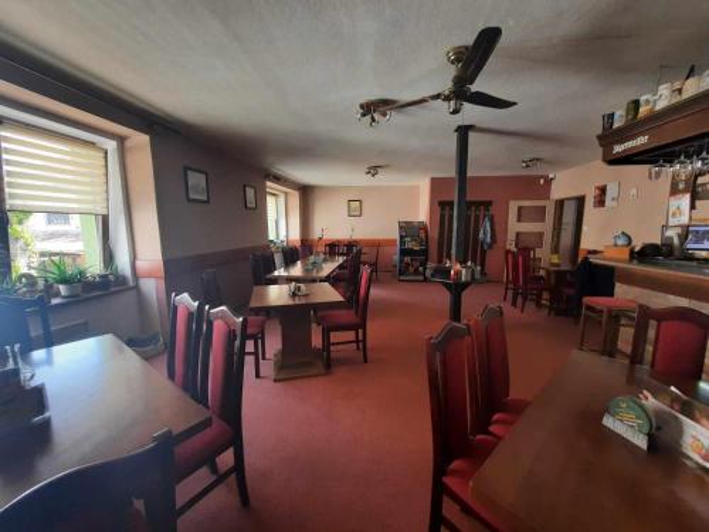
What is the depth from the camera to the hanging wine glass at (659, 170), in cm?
257.1
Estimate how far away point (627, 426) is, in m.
0.896
